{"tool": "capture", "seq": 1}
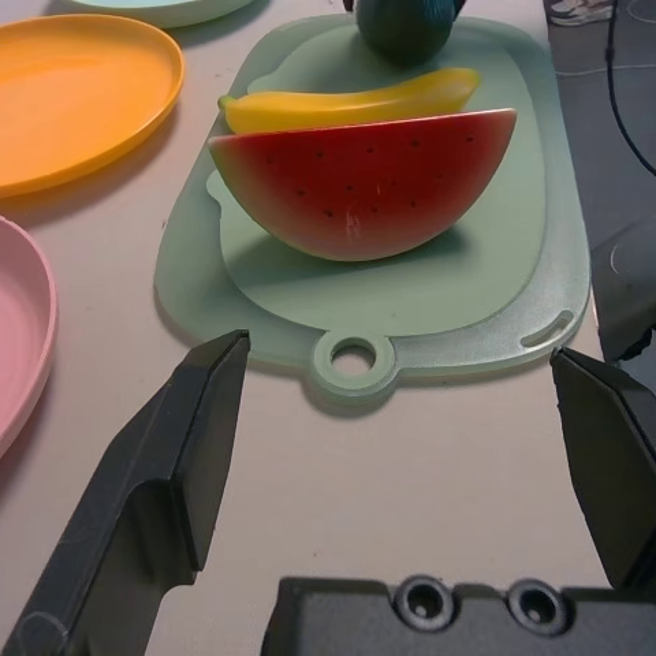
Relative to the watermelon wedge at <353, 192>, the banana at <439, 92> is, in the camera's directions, 4.9cm to the right, 8.0cm up and 8.5cm forward.
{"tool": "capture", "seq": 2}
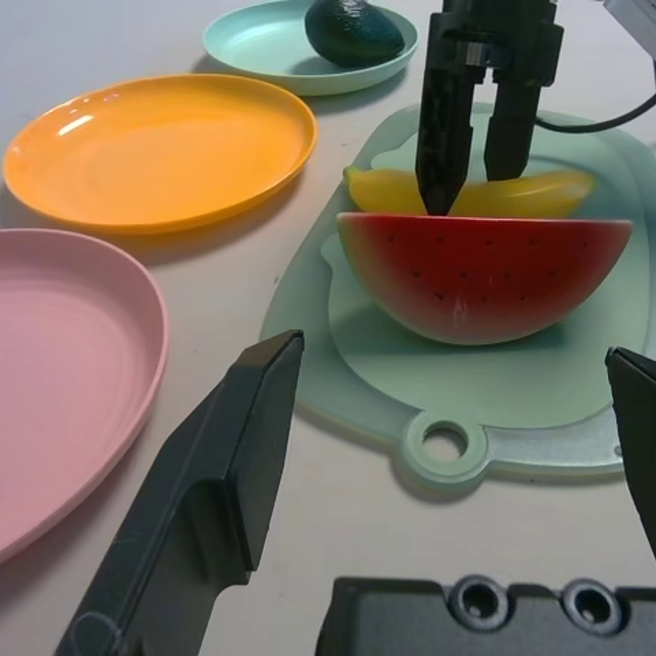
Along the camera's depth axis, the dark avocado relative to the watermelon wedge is farther.
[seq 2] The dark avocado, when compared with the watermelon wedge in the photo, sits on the left.
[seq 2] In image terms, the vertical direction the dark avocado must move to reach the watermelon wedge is down.
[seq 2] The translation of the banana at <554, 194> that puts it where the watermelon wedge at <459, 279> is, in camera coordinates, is 6.4cm to the left, 5.9cm down and 9.0cm back.
